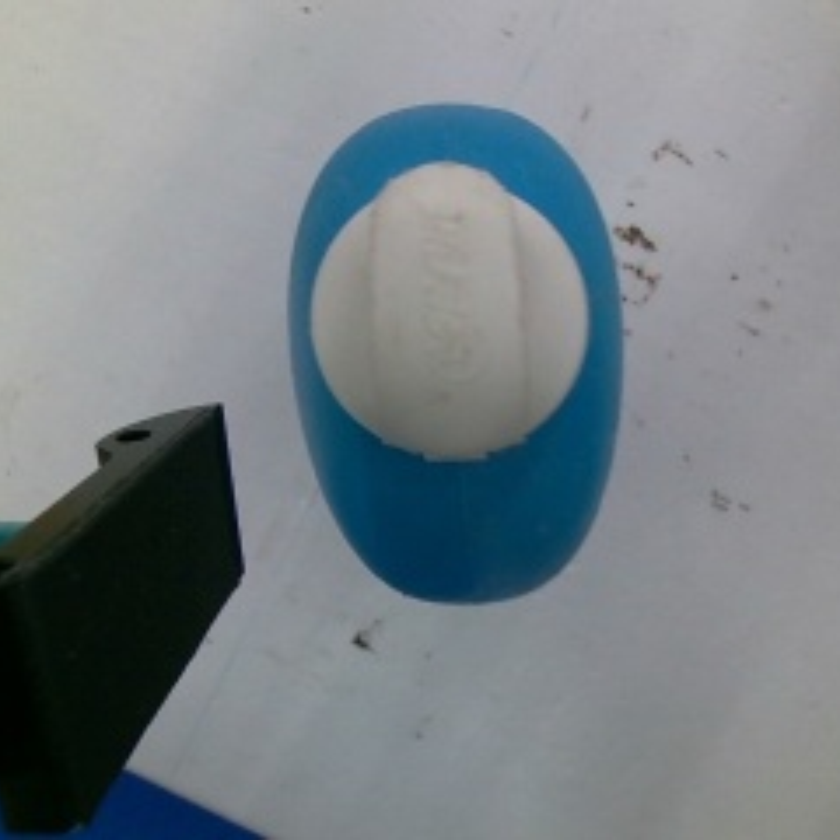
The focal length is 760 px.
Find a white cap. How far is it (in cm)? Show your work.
Location: (449, 292)
Endpoints: (352, 221), (545, 414)
Span in the image = √((545 − 352)² + (414 − 221)²) = 273 px
Real span ≈ 3.1 cm
Distance = focal length × real span / span in the image = 760 × 3.1 / 273 = 8.6 cm
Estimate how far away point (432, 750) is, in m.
0.290
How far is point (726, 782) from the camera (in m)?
0.297
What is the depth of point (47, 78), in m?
0.267
